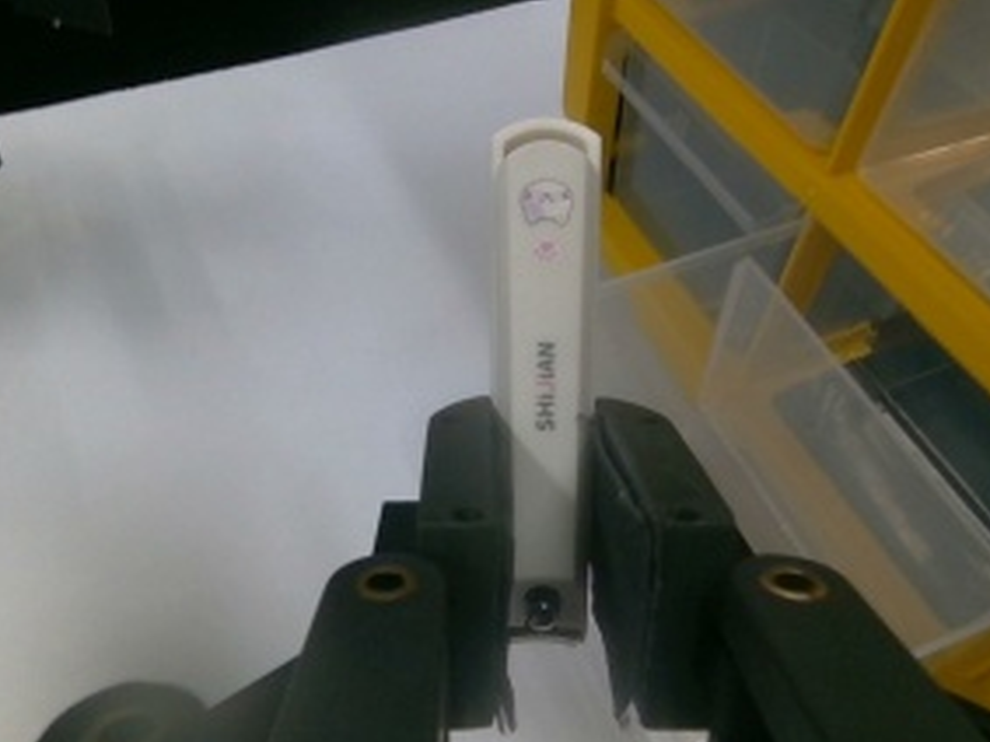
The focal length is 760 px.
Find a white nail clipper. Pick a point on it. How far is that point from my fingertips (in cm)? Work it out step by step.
Where the fingertips would meet: at (534, 460), depth ≈ 11.2 cm
White nail clipper: at (543, 162), depth ≈ 8.5 cm
Forward = object depth - fingertip depth = 8.5 - 11.2 = -2.7 cm
Right of the fingertips ≈ -0.1 cm
Down from the fingertips ≈ -3.5 cm
Total distance = sqrt(forward^2 + right^2 + down^2) = sqrt((-2.7)^2 + (-0.1)^2 + (-3.5)^2) = 4.4 cm
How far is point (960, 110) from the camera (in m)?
0.179
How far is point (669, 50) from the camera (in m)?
0.258
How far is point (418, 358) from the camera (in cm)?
33.1
